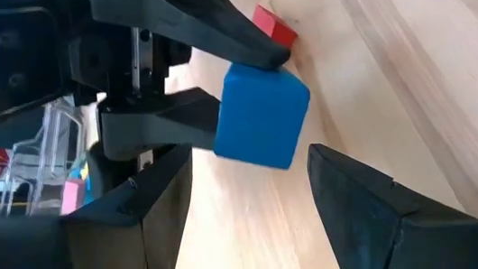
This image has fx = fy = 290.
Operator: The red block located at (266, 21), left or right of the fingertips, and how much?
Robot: Right: 1.9 cm.
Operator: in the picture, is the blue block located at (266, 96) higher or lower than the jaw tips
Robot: Higher.
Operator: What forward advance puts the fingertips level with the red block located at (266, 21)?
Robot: About 12.4 cm.
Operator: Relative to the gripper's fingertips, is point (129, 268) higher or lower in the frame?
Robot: Lower.
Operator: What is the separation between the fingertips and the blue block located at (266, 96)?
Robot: About 2.9 cm.
